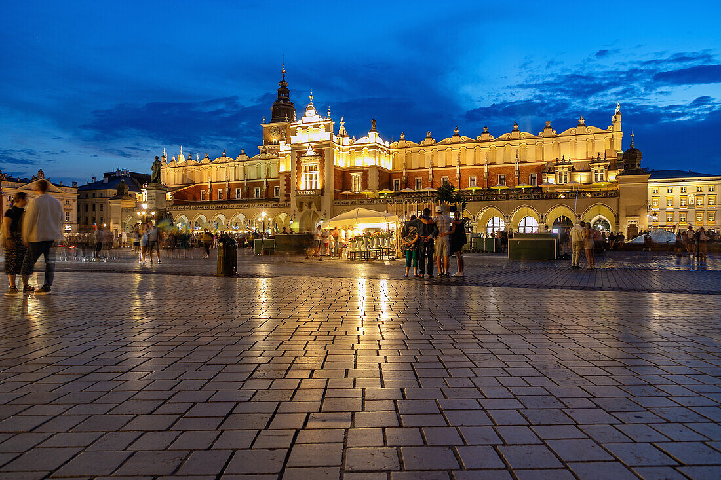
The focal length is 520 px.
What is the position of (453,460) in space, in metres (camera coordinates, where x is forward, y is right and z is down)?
(2.22, 0.40, 0.94)

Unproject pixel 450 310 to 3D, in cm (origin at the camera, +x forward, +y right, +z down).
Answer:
(670, 115, 91)

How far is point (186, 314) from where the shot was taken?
6.34 metres

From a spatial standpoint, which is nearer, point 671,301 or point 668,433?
point 668,433

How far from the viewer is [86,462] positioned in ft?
7.16

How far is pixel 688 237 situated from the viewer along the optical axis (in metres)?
25.4

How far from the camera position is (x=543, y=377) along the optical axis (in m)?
3.52

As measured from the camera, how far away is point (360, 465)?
7.18 ft

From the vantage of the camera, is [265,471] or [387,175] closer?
[265,471]

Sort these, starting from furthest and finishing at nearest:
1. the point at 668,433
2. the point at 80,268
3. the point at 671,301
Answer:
the point at 80,268 → the point at 671,301 → the point at 668,433

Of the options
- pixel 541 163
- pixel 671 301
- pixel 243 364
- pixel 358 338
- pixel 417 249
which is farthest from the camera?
pixel 541 163

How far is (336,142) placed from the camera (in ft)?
184

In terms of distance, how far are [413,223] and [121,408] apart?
9232 mm

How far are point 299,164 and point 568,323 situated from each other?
168ft

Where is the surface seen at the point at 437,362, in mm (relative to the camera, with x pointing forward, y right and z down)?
(3928, 579, 921)

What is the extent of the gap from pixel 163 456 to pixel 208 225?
195 feet

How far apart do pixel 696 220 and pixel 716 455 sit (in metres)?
75.9

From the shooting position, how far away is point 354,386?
10.9 ft

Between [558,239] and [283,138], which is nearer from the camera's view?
[558,239]

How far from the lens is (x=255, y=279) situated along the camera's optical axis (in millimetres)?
11773

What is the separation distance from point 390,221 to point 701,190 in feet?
197

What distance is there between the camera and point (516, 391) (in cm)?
320

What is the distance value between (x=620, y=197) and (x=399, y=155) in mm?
24301
